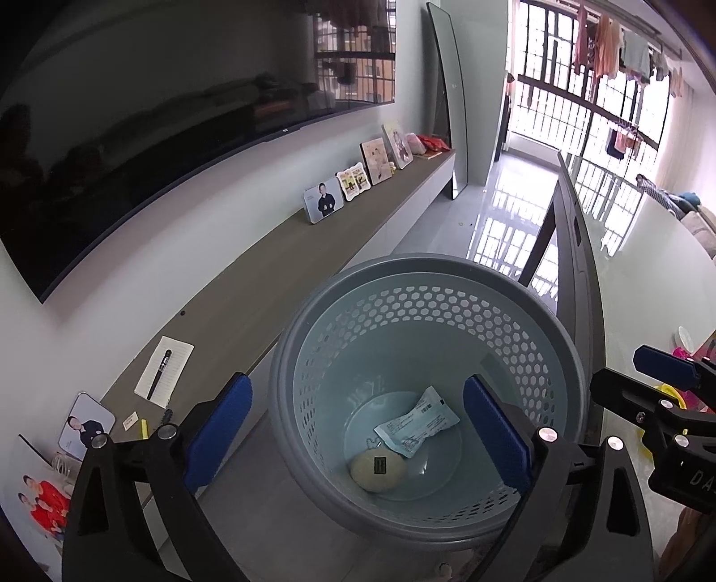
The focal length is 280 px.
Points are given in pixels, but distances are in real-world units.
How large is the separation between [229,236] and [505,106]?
3.06m

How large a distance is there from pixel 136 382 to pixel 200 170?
1.770 ft

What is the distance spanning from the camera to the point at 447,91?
1.36 m

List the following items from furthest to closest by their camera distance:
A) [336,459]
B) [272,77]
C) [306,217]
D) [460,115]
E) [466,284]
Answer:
1. [460,115]
2. [306,217]
3. [272,77]
4. [336,459]
5. [466,284]

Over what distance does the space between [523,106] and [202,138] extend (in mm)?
3885

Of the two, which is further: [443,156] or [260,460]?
[443,156]

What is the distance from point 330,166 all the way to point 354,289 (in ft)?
3.01

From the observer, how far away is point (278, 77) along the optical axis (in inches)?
20.56

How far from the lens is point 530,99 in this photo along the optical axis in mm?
2332

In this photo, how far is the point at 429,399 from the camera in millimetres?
398

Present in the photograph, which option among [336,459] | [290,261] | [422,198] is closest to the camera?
[336,459]

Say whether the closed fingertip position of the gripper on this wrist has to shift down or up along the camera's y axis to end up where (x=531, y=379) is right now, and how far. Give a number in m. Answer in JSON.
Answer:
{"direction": "down", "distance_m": 0.051}

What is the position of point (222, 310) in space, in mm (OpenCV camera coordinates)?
(-355, 30, 658)

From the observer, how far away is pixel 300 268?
758 millimetres

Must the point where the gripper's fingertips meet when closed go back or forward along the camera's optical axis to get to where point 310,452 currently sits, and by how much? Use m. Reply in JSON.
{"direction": "forward", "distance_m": 0.038}

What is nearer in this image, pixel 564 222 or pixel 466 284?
pixel 466 284

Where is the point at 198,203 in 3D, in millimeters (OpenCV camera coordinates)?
(-416, -249, 598)

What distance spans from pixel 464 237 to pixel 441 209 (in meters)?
0.33

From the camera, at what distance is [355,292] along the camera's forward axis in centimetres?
26.9

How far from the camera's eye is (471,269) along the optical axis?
0.27 meters

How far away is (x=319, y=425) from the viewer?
0.868 feet

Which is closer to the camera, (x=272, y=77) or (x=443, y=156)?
(x=272, y=77)

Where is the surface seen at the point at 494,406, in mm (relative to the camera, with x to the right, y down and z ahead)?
(49, 39, 85)

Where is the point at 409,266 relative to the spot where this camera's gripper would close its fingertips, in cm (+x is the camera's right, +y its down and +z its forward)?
(5.3, -6.9, 14.9)

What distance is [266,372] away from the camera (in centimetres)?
59.9

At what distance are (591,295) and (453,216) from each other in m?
1.60

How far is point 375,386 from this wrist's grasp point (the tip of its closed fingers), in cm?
27.9
